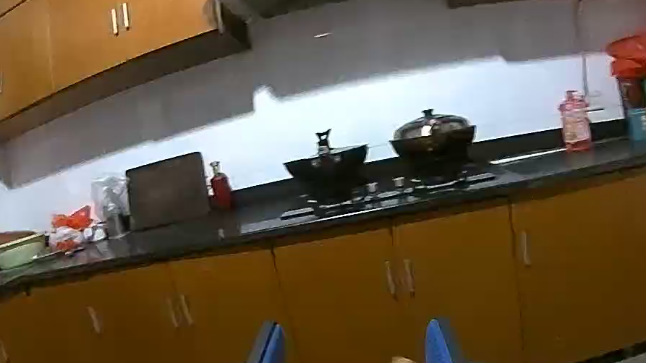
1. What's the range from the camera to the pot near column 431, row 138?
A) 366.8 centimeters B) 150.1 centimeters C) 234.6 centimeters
B) 150.1 centimeters
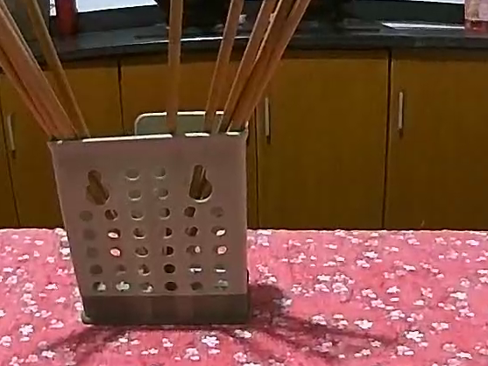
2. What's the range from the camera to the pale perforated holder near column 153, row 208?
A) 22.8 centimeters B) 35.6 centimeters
B) 35.6 centimeters
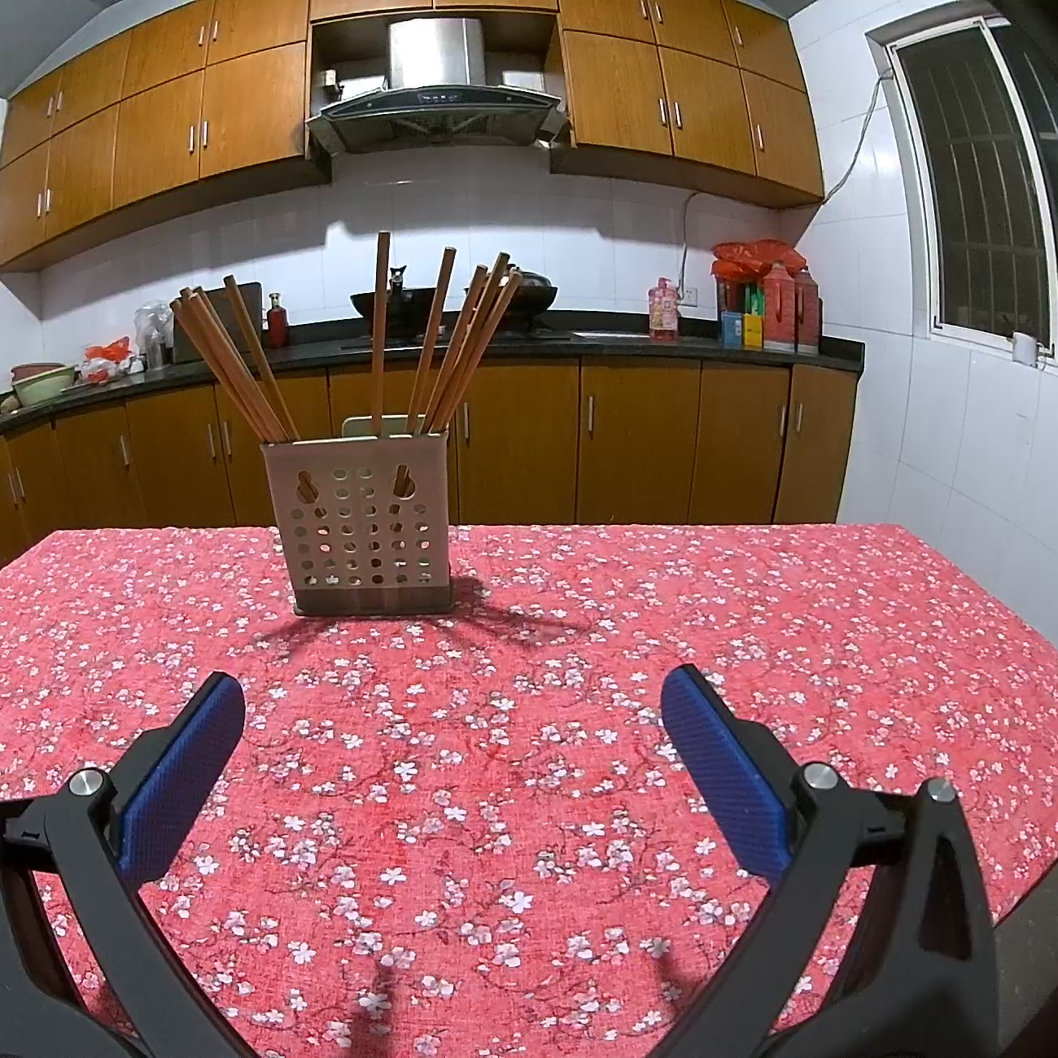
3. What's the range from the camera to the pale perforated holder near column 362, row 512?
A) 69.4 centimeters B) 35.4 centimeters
B) 35.4 centimeters
